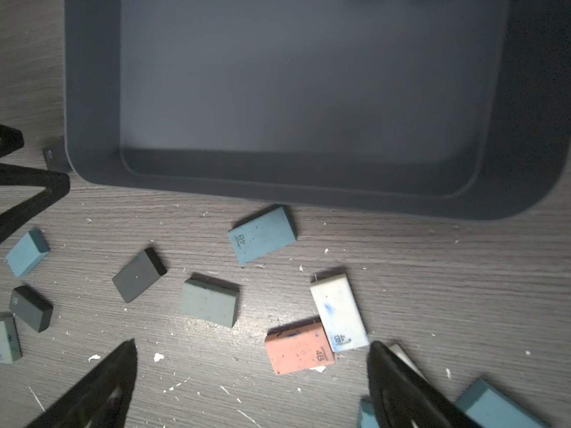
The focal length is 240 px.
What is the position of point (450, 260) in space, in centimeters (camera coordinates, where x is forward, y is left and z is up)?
(16.0, -9.9, -2.6)

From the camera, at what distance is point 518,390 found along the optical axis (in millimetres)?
160

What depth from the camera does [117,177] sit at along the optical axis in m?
0.16

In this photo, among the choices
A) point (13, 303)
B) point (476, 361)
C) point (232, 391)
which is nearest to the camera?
point (476, 361)

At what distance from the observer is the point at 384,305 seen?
0.553 feet

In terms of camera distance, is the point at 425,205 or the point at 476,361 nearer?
the point at 425,205

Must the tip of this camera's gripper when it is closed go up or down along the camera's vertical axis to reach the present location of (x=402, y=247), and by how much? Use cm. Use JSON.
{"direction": "up", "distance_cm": 3.1}

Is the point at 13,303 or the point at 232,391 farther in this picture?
the point at 13,303

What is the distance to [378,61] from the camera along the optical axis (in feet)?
0.50

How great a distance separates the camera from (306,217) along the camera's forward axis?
6.76 inches

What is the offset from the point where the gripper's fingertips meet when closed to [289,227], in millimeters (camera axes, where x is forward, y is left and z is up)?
(70, -13, 43)

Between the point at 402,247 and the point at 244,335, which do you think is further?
the point at 244,335

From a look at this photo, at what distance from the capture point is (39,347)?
0.23m

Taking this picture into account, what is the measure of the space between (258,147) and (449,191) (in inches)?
4.72

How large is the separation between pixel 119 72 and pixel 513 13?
0.829ft

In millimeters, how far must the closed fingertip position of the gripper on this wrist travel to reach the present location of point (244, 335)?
103

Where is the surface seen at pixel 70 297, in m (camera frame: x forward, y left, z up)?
(0.215, 0.215, -0.078)

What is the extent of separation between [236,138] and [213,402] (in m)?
0.20

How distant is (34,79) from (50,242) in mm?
148

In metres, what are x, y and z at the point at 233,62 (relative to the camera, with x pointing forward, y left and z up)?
(0.167, 0.038, 0.100)

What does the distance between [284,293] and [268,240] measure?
0.04m

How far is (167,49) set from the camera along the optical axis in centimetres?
17.5

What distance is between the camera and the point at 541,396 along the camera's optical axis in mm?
158

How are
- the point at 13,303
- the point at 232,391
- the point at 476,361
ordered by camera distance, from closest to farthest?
1. the point at 476,361
2. the point at 232,391
3. the point at 13,303

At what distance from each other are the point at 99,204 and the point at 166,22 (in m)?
0.15

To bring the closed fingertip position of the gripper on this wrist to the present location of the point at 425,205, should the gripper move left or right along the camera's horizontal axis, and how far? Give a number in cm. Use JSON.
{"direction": "right", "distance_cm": 8.7}

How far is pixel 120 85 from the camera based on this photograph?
17.9 cm
